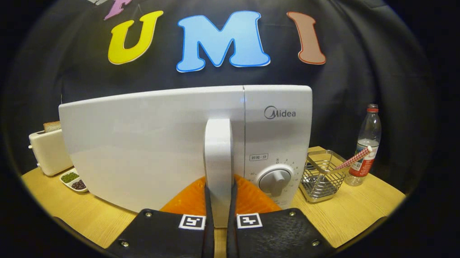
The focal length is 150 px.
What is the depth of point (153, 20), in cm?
48.7
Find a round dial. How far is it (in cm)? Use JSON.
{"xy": [274, 180], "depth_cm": 13.3}
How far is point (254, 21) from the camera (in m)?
0.453
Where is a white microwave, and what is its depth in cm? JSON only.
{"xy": [144, 148], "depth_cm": 14.2}
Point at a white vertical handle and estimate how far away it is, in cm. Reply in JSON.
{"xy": [218, 162], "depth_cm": 10.7}
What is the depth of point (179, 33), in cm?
48.8
